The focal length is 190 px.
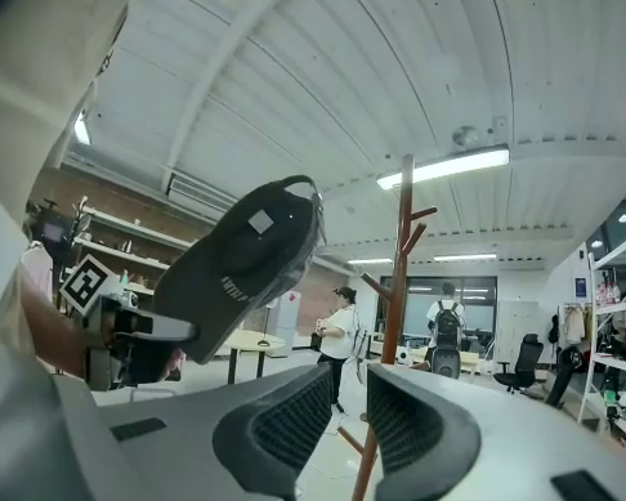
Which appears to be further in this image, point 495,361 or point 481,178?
point 495,361

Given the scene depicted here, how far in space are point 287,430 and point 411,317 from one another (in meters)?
5.740

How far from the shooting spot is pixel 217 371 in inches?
109.24

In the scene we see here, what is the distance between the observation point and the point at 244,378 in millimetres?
2736

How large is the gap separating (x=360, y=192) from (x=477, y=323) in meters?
4.369

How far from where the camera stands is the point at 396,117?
1.433 meters

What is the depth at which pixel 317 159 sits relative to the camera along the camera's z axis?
2214 mm

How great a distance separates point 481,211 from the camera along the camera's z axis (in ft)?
7.103

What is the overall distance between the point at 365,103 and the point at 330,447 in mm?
3036

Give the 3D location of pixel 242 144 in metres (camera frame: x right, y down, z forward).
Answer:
(-0.863, -1.260, 2.204)

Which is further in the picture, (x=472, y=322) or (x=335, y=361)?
(x=472, y=322)

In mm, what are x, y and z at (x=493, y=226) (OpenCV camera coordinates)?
(2880, -477, 2322)

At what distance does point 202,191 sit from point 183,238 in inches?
44.96

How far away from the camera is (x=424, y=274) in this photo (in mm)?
4857

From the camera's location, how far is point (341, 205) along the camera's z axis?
121.38 inches

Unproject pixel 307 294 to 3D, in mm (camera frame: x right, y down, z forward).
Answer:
(-171, 1176, 5168)

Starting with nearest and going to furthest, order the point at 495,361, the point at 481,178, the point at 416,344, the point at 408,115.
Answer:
the point at 408,115 < the point at 481,178 < the point at 495,361 < the point at 416,344

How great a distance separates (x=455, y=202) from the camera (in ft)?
7.221

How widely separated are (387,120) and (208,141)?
6.826 ft

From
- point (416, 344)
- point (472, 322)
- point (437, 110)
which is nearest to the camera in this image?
point (437, 110)

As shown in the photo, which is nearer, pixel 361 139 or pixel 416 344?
pixel 361 139

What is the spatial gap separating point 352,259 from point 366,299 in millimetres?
1217

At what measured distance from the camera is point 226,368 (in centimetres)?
294.6
